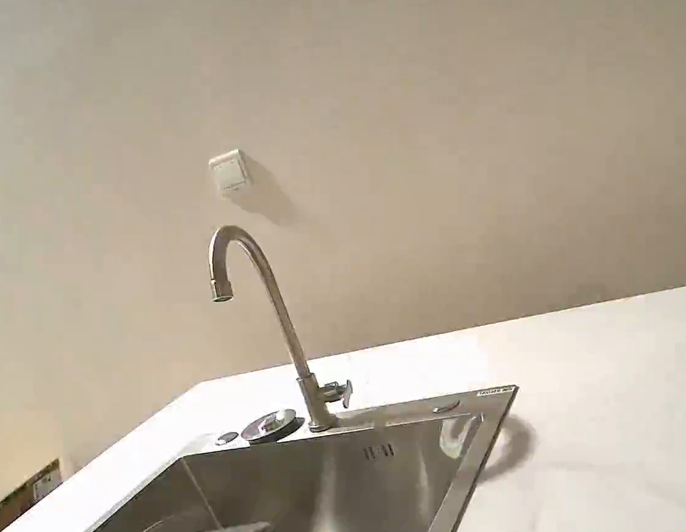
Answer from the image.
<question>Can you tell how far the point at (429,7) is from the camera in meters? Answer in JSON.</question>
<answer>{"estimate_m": 1.14}</answer>
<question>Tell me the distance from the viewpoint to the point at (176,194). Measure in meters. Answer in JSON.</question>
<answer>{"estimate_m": 1.47}</answer>
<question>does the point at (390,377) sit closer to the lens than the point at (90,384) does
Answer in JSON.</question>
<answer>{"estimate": true}</answer>
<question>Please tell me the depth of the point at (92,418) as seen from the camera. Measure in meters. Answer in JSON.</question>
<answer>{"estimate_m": 1.80}</answer>
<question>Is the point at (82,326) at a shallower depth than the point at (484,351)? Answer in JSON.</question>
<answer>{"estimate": false}</answer>
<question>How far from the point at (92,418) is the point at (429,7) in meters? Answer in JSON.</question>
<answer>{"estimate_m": 1.44}</answer>
